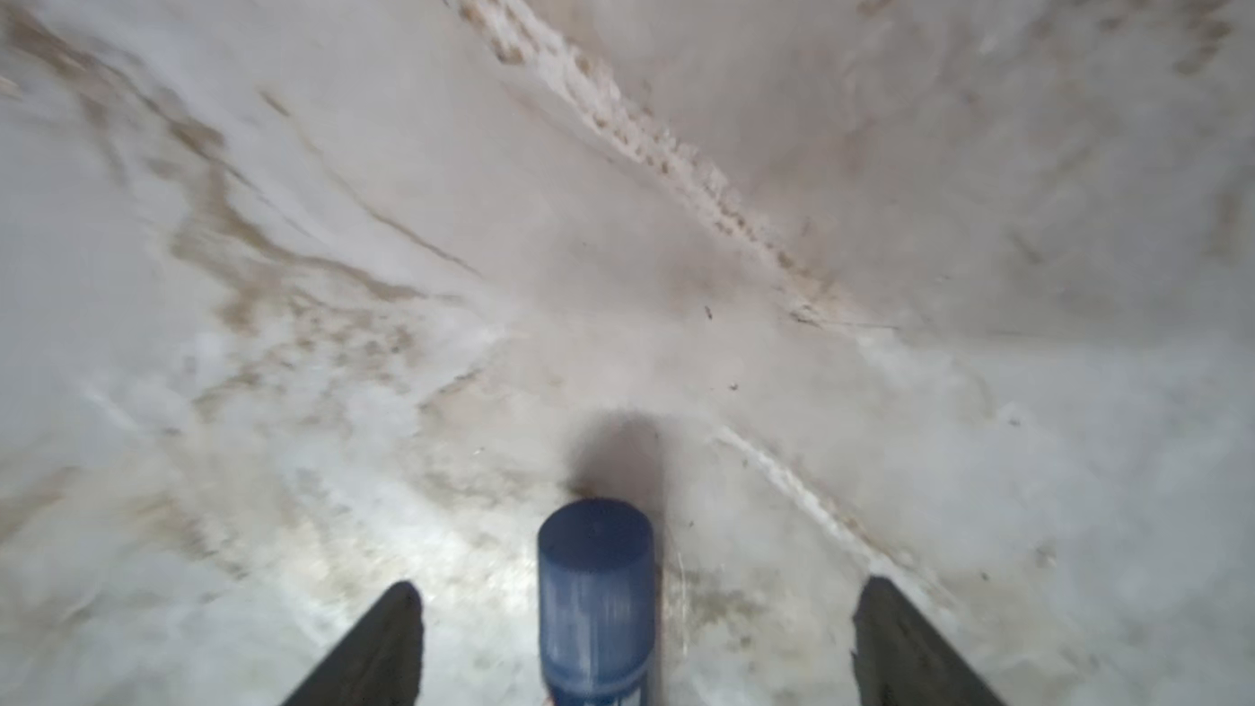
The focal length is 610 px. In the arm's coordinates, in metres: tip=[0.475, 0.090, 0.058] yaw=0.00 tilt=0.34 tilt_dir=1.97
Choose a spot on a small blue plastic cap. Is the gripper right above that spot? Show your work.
Small blue plastic cap: at (597, 536)
Spot straight below the gripper: (661, 469)
Error right in the image ≈ -0.012 m
Error up in the image ≈ -0.008 m
Image right, in the arm's axes = (cos(yaw), sin(yaw)) = (cos(0.00), sin(0.00)) = (1.000, 0.000)
Image up, in the arm's axes = (-sin(yaw), cos(yaw)) = (0.000, 1.000)
Move = error right × image right + error up × image up = -0.012 × (1.000, 0.000) + (-0.008) × (0.000, 1.000) = (-0.012, -0.008) m
New position = tip + move = (0.475, 0.090) + (-0.012, -0.008) = (0.463, 0.082) m
Length of the move = √((-0.012)² + (-0.008)²) = 0.014 m
Lined up (within 0.02 m)? 0.014 < 0.02, so yes
